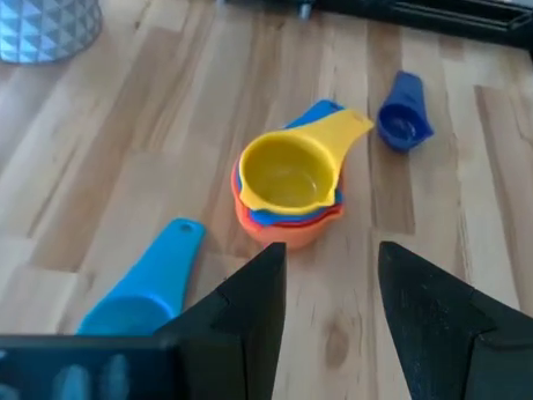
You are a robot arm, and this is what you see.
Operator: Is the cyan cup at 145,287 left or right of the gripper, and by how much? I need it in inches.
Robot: It comes to 4.7in to the left.
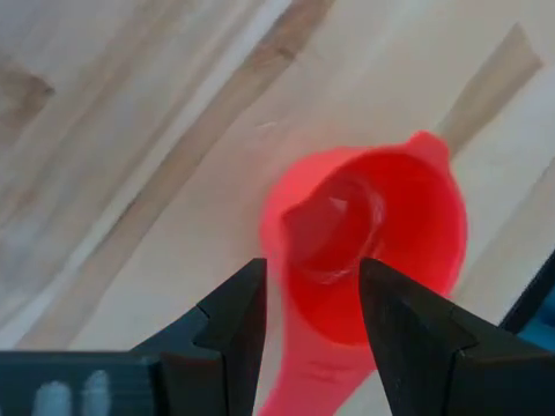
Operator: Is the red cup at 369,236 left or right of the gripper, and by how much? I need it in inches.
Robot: It comes to 1.2in to the right.
